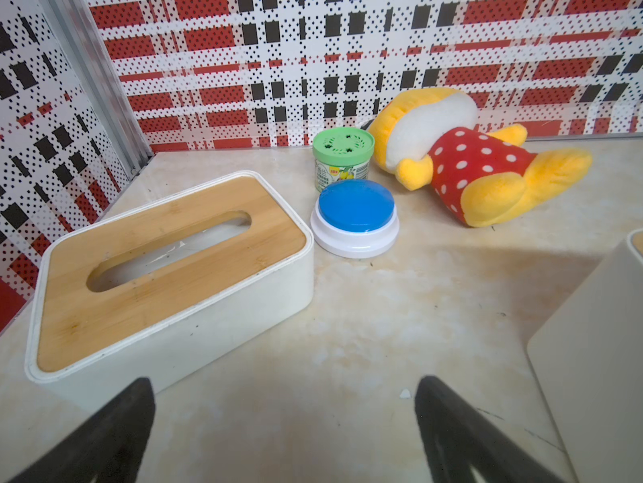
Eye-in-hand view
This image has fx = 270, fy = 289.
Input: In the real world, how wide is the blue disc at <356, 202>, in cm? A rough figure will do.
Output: About 7cm
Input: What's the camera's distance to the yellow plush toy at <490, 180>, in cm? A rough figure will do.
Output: About 22cm
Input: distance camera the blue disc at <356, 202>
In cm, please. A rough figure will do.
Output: About 26cm
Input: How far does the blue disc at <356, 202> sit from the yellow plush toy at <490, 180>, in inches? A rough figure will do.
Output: About 4in
